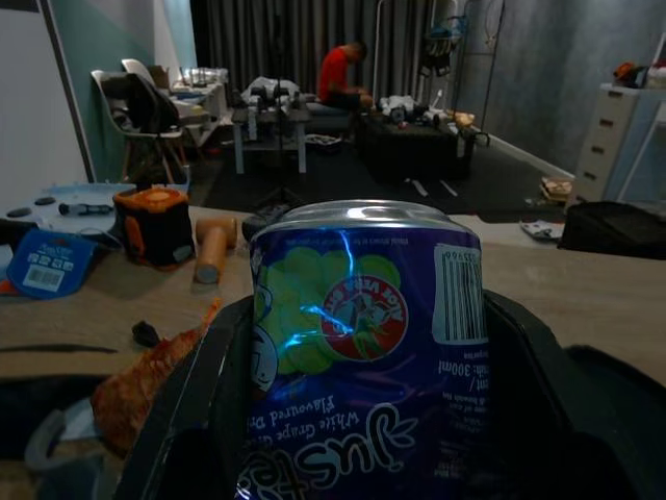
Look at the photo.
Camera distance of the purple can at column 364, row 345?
81 mm
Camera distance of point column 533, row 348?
76 mm
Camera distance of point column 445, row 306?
83 mm
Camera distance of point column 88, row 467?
255 mm
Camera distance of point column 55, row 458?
261 mm
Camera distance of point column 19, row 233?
545 mm
